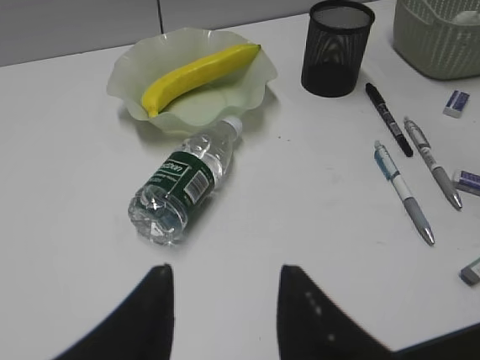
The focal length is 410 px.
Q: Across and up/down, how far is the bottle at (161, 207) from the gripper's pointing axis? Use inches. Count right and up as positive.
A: -2.1, -3.2
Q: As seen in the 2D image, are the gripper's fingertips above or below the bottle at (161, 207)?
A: below
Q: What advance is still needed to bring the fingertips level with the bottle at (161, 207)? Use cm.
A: 24.7
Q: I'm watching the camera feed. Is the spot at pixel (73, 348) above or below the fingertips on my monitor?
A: below
